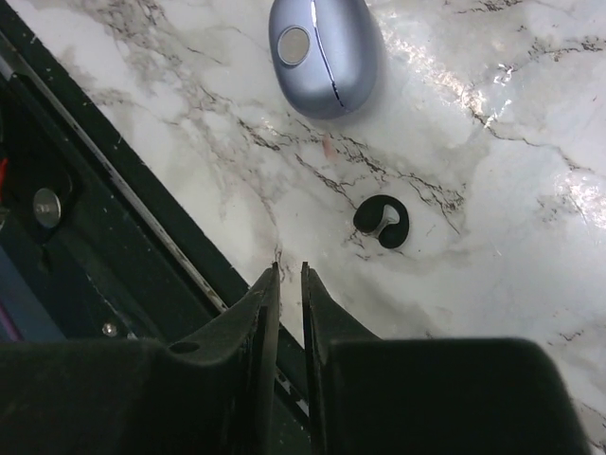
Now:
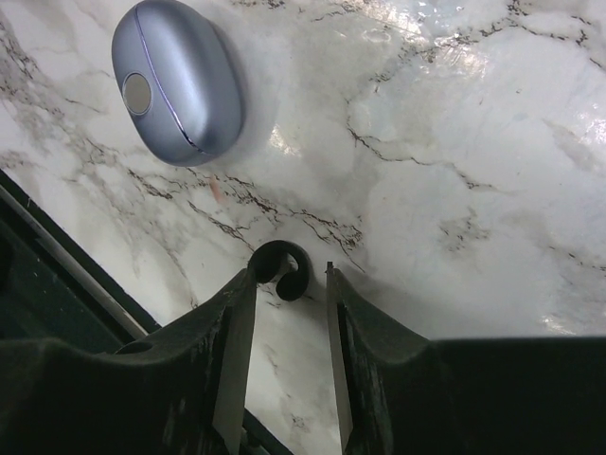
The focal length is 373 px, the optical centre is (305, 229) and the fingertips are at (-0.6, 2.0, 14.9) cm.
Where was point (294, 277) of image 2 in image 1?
[395, 229]
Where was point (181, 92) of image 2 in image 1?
[339, 49]
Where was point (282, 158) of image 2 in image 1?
[400, 126]
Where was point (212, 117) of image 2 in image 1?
[361, 75]
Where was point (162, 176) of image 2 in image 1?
[273, 129]
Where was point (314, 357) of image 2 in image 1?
[393, 309]
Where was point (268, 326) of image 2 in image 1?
[351, 277]
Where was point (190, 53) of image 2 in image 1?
[352, 18]
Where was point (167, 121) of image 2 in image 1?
[318, 73]
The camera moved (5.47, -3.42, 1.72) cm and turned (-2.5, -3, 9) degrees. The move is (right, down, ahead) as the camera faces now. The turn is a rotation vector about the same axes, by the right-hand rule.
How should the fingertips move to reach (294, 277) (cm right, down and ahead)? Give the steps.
Same point in image 1: (395, 229)
Lens distortion: small
Without the rotation = (395, 229) rotated by (2.5, 3, -9) degrees = (414, 197)
Shift in x = 414 − 294 = 120 px
Pixels from centre = 414 − 305 = 109 px
Depth = (focal length × move right − pixels from centre × move ahead) / shift = (373 × 5.47 − 109 × 1.72) / 120 = (2040.31 − 187.48) / 120 = 1852.83 / 120 = 15.4 cm
Right of the camera = (x − centre x) × depth / focal length = (294 − 305) × 15.4 / 373 = -0.5 cm
Down from the camera = (y − centre y) × depth / focal length = (277 − 229) × 15.4 / 373 = 2.0 cm
From the fingertips = (right, down, depth) − fingertips = (-0.5, 2.0, 15.4) − (-0.6, 2.0, 14.9) = (0.1, 0.0, 0.5) cm
Between the fingers? yes
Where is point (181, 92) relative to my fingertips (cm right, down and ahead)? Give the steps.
Same point in image 1: (339, 49)
Lens distortion: small
Without the rotation = (339, 49) rotated by (2.5, 3, -9) degrees = (329, 23)
Shift in x = 329 − 181 = 148 px
Pixels from centre = 329 − 305 = 24 px
Depth = (focal length × move right − pixels from centre × move ahead) / shift = (373 × 5.47 − 24 × 1.72) / 148 = (2040.31 − 41.28) / 148 = 1999.03 / 148 = 13.5 cm
Right of the camera = (x − centre x) × depth / focal length = (181 − 305) × 13.5 / 373 = -4.5 cm
Down from the camera = (y − centre y) × depth / focal length = (92 − 229) × 13.5 / 373 = -5.0 cm
From the fingertips = (right, down, depth) − fingertips = (-4.5, -5.0, 13.5) − (-0.6, 2.0, 14.9) = (-3.9, -7.0, -1.4) cm
Between the fingers? no
